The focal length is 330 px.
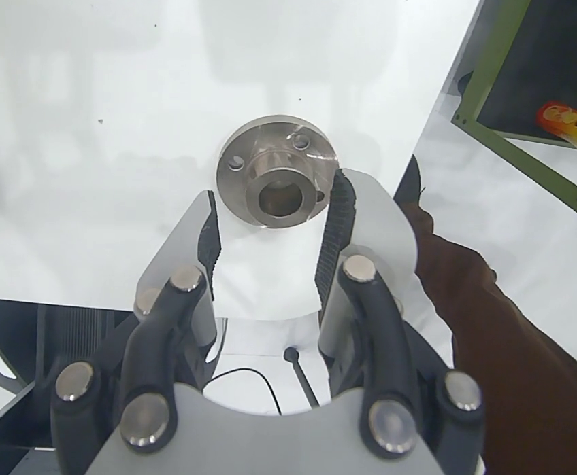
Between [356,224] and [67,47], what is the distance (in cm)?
12.5

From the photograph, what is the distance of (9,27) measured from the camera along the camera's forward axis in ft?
0.341

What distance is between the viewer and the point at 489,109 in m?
0.657

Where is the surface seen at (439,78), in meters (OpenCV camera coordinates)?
(0.062, -0.066, 0.130)

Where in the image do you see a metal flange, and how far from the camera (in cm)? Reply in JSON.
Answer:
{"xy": [275, 180], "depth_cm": 13.0}

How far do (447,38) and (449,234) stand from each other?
1.018 meters

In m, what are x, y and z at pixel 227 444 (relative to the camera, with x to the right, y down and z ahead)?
(-0.011, 0.036, 0.059)

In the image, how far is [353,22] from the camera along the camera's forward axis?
11.4 centimetres

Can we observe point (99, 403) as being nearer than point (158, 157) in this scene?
Yes

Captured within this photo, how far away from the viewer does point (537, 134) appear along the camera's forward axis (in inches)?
27.27

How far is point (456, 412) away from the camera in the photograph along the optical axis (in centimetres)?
6.7

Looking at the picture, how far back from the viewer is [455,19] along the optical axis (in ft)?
0.379

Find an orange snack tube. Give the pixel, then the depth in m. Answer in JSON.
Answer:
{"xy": [573, 123], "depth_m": 0.618}

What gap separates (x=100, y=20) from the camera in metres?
0.106

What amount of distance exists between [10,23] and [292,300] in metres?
0.195

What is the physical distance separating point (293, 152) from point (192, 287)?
0.074 metres

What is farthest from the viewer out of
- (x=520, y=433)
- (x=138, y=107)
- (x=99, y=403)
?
(x=520, y=433)

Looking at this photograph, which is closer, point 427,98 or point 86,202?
point 427,98

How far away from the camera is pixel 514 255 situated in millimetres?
1138
